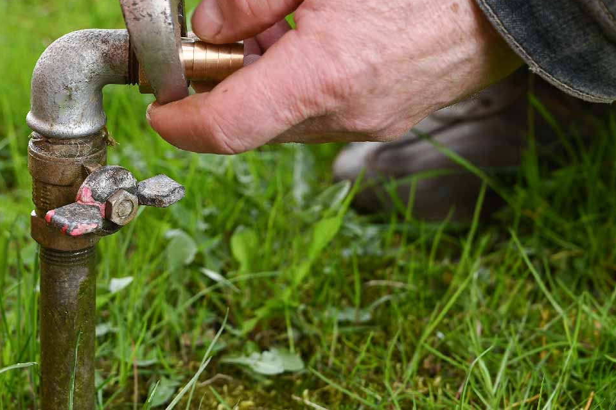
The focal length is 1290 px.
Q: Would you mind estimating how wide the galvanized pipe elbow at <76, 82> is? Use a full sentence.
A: The real-world width of the galvanized pipe elbow at <76, 82> is close to 3.4 centimeters.
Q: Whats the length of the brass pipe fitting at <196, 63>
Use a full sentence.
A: Measured end to end, the brass pipe fitting at <196, 63> is approximately 4.5 centimeters.
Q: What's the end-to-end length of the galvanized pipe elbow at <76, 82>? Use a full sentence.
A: Taking its longest dimension, the galvanized pipe elbow at <76, 82> measures about 4.7 centimeters.
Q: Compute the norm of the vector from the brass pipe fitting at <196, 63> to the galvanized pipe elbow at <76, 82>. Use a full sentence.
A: The real-world distance between the brass pipe fitting at <196, 63> and the galvanized pipe elbow at <76, 82> is approximately 4.6 centimeters.
